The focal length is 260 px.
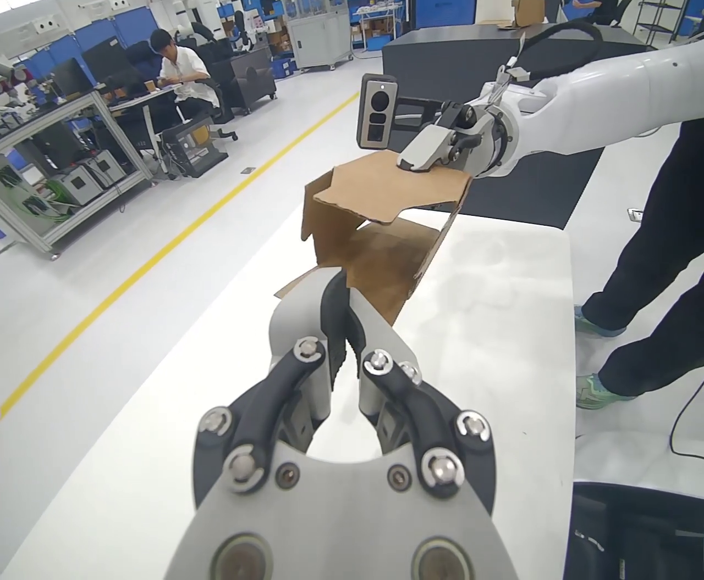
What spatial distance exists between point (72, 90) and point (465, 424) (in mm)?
4088

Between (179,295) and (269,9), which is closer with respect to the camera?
(179,295)

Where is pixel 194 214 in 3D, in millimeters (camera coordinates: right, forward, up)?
(-1208, 2097, 640)

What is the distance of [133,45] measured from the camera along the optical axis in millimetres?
2747

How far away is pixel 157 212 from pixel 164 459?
2.526m

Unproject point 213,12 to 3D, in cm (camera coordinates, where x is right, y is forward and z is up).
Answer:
(-172.5, 315.0, 372.0)

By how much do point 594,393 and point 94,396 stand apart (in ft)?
6.779

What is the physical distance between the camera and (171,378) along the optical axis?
1.402ft

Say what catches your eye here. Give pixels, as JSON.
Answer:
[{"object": "carton", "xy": [385, 193]}]

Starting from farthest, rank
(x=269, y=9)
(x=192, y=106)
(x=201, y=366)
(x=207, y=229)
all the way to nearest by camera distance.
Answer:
(x=269, y=9)
(x=192, y=106)
(x=207, y=229)
(x=201, y=366)

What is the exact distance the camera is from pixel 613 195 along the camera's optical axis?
150.3 cm

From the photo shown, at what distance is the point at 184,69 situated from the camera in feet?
8.227

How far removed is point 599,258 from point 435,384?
4.890ft

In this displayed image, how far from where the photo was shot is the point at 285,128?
3.099m

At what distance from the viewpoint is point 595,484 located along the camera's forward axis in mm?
493

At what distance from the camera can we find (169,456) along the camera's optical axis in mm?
348

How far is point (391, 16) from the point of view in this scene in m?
5.135

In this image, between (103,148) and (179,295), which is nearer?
(179,295)
